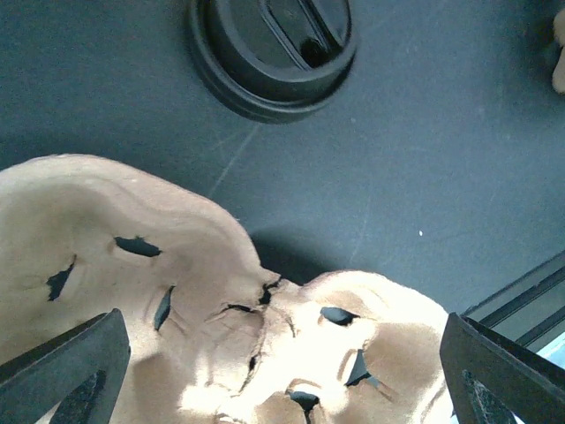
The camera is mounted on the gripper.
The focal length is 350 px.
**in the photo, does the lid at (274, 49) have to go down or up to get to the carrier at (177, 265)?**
down

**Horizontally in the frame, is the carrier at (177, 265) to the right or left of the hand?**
left

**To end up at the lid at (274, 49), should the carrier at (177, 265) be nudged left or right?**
right

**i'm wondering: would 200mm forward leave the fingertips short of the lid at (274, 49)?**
No

